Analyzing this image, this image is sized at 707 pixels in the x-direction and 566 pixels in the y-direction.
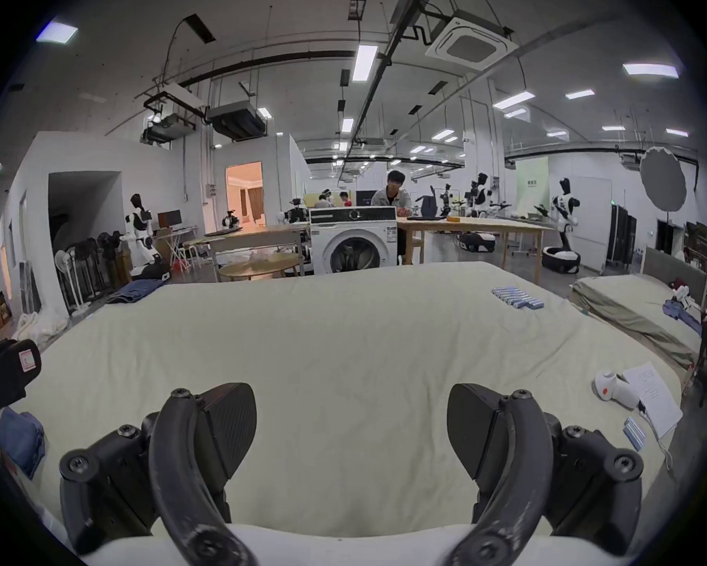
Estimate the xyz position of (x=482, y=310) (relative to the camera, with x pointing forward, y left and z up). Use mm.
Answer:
(589, -383, -80)

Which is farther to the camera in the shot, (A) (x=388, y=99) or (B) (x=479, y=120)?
(A) (x=388, y=99)

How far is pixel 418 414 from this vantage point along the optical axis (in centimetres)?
29.9

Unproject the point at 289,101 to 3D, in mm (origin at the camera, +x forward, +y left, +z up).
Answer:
(6164, 2319, 6597)

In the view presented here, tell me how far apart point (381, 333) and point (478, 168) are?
6.79 m

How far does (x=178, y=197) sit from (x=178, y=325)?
615.1 centimetres

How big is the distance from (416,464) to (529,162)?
574.3 centimetres

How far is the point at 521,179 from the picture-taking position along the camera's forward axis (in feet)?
12.52

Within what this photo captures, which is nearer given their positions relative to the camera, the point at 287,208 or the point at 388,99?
the point at 287,208

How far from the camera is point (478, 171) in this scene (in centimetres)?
526.0

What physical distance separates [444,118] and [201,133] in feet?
24.14

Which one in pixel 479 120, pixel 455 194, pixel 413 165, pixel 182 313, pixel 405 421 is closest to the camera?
pixel 405 421

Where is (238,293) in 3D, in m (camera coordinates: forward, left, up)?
(0.793, 0.448, -0.041)

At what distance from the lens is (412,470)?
212 mm

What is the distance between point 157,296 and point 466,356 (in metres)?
1.16

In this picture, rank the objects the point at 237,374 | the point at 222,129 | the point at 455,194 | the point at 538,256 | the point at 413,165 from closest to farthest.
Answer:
the point at 237,374, the point at 538,256, the point at 222,129, the point at 455,194, the point at 413,165

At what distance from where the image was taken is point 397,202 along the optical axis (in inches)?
95.61

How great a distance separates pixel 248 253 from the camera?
1894 mm

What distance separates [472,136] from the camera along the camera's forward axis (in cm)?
504.7

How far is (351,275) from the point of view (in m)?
0.95

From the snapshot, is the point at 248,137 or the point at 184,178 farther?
the point at 248,137

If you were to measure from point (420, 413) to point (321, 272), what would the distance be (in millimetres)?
1301

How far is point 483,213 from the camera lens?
12.134ft
